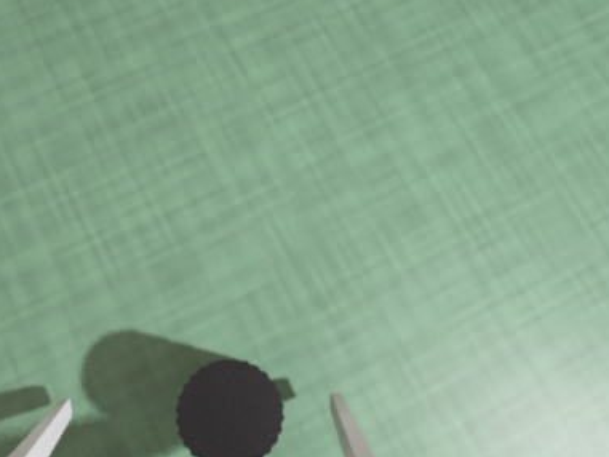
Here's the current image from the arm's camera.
the cap seen at (x=229, y=414) range from camera: 8 centimeters.
the surface at (x=435, y=425) range from camera: 11 centimeters.
the surface at (x=462, y=114) range from camera: 14 centimeters.
the surface at (x=473, y=353) range from camera: 12 centimeters.
the surface at (x=347, y=208) range from camera: 13 centimeters.
the surface at (x=109, y=261) range from camera: 11 centimeters.
the surface at (x=72, y=395) depth (from camera): 10 centimeters.
